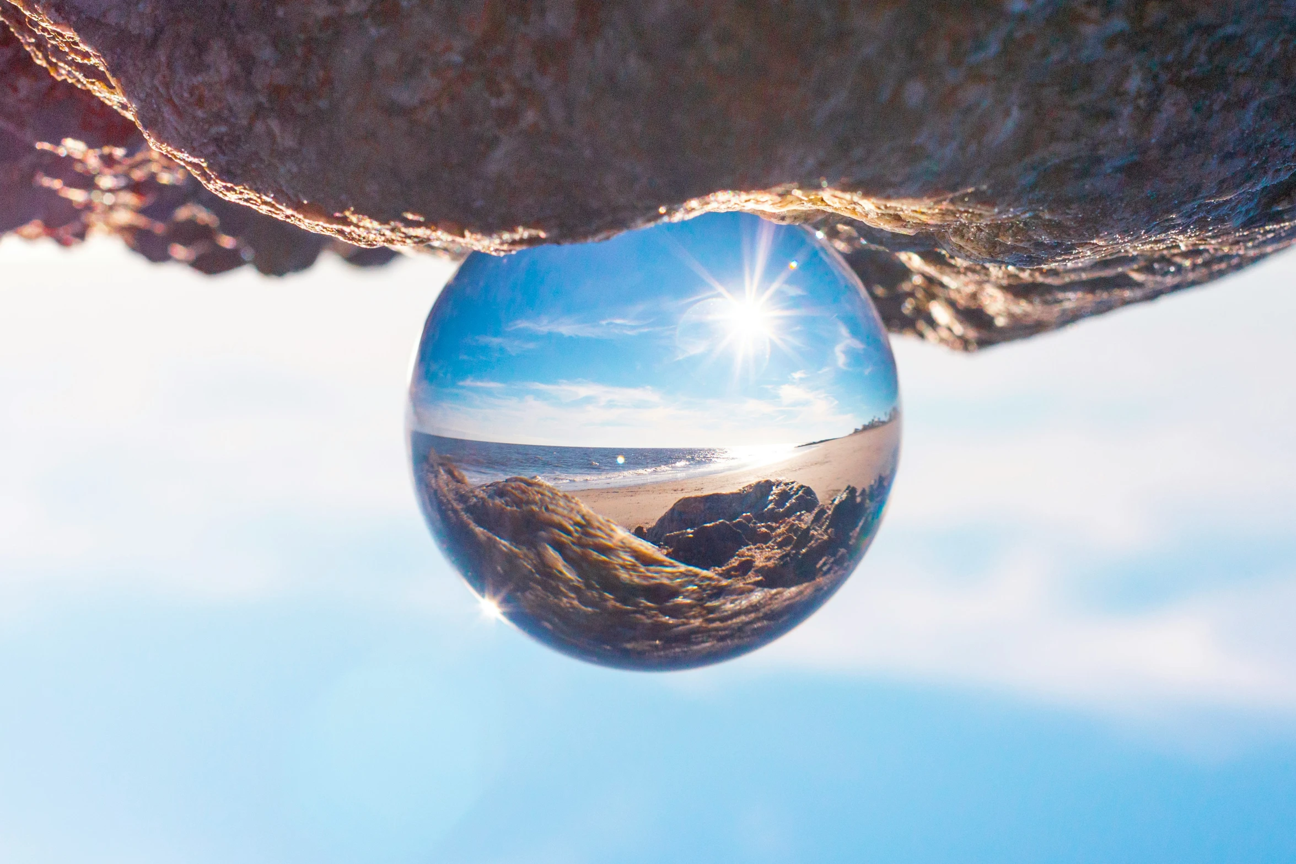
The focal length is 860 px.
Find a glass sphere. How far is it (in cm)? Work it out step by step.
Position in the image: (656, 435)
Edges: (415, 470), (897, 401)
Size in pixels = sqrt((897 - 415)**2 + (470 - 401)**2) = 487 px
Physical size ~ 7.9 cm
Depth = focal length * physical size / size in pixels = 860 * 7.9 / 487 = 14.0 cm
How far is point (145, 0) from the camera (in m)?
0.108
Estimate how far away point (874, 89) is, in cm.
9.6
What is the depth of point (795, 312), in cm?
14.1
